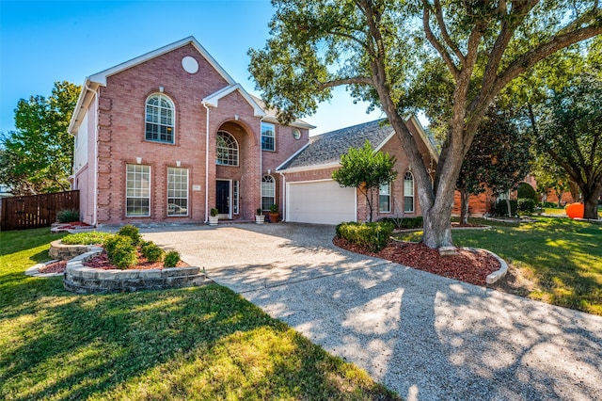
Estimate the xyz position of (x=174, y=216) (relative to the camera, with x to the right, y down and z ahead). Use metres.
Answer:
(-6.32, 0.82, 14.38)

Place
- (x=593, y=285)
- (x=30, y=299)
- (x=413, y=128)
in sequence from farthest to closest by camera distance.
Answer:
(x=413, y=128), (x=593, y=285), (x=30, y=299)

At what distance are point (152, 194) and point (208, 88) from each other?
253 inches

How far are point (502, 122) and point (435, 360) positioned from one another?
49.4 feet

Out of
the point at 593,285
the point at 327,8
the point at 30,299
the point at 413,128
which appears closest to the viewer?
the point at 30,299

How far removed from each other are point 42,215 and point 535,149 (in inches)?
1110

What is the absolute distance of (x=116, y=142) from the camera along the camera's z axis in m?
12.9

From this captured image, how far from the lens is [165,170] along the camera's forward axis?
46.4 ft

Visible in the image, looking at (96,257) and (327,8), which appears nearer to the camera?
(96,257)

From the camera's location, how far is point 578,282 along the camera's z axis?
5.39 metres

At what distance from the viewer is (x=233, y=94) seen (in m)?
16.1

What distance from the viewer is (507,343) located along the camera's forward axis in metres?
3.19

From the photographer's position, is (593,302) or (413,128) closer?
(593,302)

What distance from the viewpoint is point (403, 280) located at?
5.40 metres

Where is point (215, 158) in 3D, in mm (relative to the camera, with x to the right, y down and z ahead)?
(-4694, -2308, 15867)

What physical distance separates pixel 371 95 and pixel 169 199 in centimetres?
1056

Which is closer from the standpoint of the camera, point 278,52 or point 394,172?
point 278,52

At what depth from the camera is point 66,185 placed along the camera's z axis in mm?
27625

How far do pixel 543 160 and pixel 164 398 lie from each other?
85.7ft

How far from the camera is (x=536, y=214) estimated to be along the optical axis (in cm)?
2552

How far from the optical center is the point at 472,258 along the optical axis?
21.7 feet

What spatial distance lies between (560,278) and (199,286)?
22.6 ft

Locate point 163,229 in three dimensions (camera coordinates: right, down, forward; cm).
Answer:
(-613, 128, 1280)
